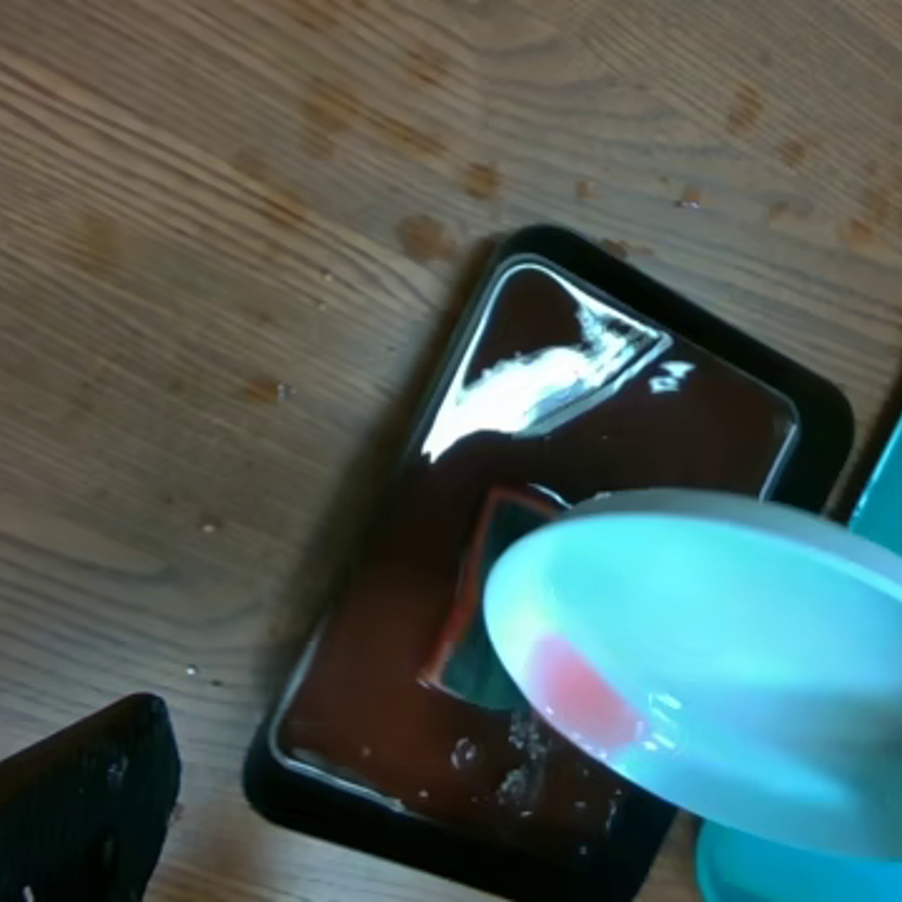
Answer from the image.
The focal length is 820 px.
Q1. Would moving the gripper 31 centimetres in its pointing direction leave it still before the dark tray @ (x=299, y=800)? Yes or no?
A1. No.

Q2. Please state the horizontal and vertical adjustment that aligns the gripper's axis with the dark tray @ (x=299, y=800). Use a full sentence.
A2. The sideways and vertical offset from the gripper's axis to the dark tray @ (x=299, y=800) is 11.9 centimetres to the left and 21.9 centimetres down.

